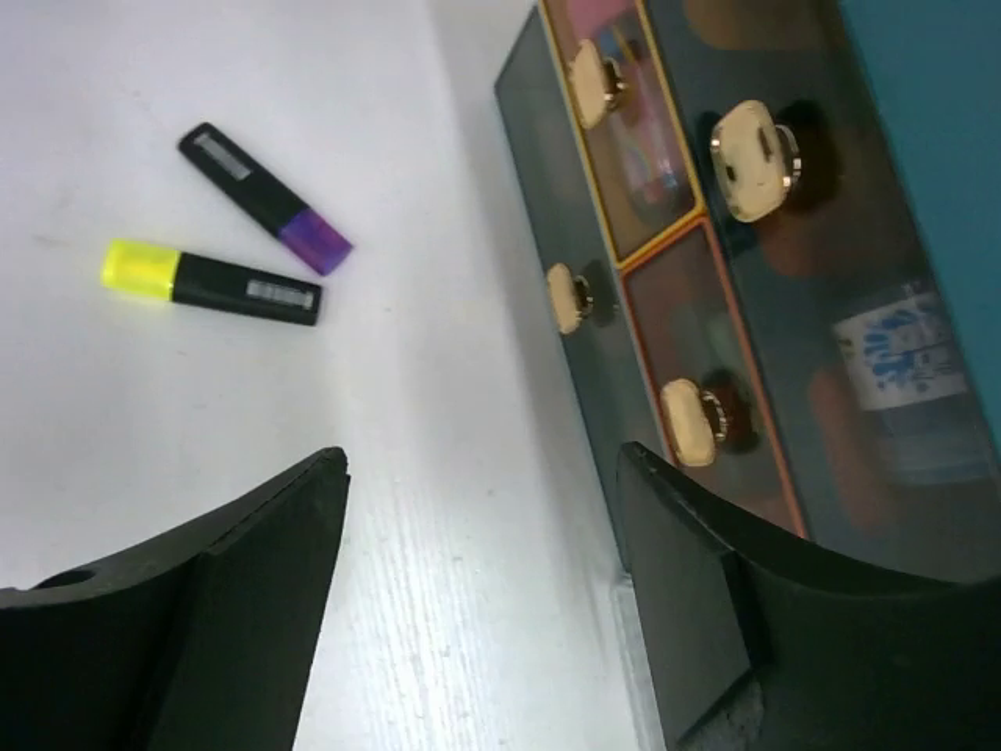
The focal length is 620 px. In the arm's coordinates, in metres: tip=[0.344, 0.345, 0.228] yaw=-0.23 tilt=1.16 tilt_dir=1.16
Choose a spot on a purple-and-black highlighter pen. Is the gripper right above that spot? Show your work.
Purple-and-black highlighter pen: at (221, 160)
Going straight down, the gripper lands at: (353, 506)
Offset right in the image ≈ -0.083 m
Offset up in the image ≈ 0.182 m
Image right, in the arm's axes = (cos(yaw), sin(yaw)) = (cos(-0.23), sin(-0.23)) = (0.974, -0.228)
Image up, in the arm's axes = (-sin(yaw), cos(yaw)) = (0.228, 0.974)
Move = offset right × image right + offset up × image up = -0.083 × (0.974, -0.228) + 0.182 × (0.228, 0.974) = (-0.039, 0.196) m
Target = tip + move = (0.344, 0.345) + (-0.039, 0.196) = (0.305, 0.541) m
Distance to move = √((-0.039)² + 0.196²) = 0.200 m
Lined up (within 0.02 m)? 0.200 ≥ 0.02, so no
